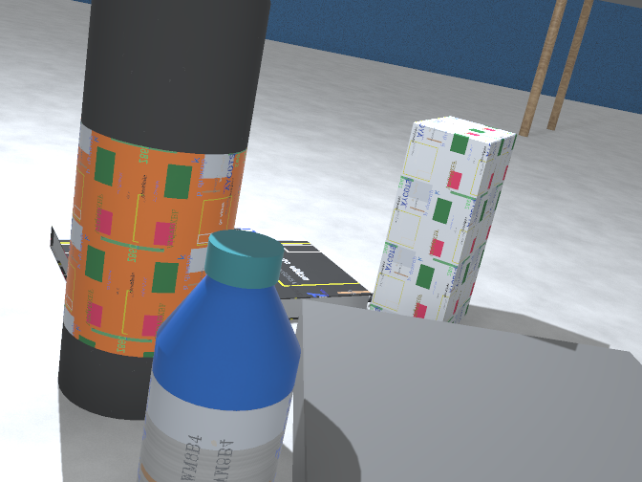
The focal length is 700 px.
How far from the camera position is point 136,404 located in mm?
394

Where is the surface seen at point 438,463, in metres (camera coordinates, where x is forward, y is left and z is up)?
(0.349, -0.059, -0.112)

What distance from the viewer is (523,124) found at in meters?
1.990

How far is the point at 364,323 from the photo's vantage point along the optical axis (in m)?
0.490

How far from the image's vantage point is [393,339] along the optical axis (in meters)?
0.475

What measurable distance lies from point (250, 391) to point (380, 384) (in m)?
0.157

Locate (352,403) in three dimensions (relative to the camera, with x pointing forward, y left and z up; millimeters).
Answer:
(388, -17, -90)

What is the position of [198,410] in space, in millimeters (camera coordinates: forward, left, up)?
(272, 47, -65)

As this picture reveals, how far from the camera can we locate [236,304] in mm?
272

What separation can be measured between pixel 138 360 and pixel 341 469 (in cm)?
12.9

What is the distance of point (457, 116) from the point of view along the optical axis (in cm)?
213.1

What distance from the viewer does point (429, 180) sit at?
1.721 ft

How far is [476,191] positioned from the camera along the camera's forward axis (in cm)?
51.0

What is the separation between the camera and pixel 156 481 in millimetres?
289

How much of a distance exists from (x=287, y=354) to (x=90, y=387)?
6.39 inches

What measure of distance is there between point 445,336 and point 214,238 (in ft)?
0.863

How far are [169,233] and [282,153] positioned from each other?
2.546ft
